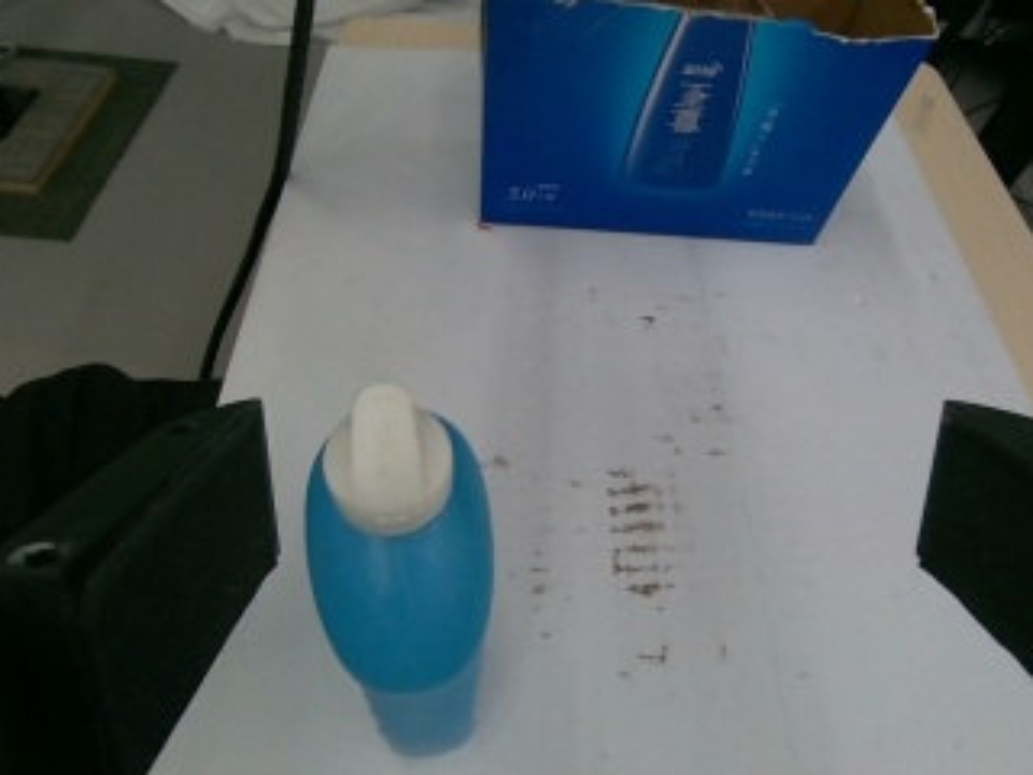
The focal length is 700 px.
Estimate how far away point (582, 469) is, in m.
0.39
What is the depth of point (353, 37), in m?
0.62
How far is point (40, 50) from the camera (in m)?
1.64
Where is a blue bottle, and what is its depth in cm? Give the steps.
Pixel: (398, 508)
Edges: (311, 569), (492, 569)
Apparent size = 492 − 311 = 181 px
Physical size ≈ 4.9 cm
Distance from the camera = focal length × physical size / apparent size = 700 × 4.9 / 181 = 19.0 cm
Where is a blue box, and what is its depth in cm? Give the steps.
Pixel: (685, 121)
Edges: (485, 121), (882, 121)
Apparent size = 882 − 485 = 397 px
Physical size ≈ 24.3 cm
Distance from the camera = focal length × physical size / apparent size = 700 × 24.3 / 397 = 42.8 cm
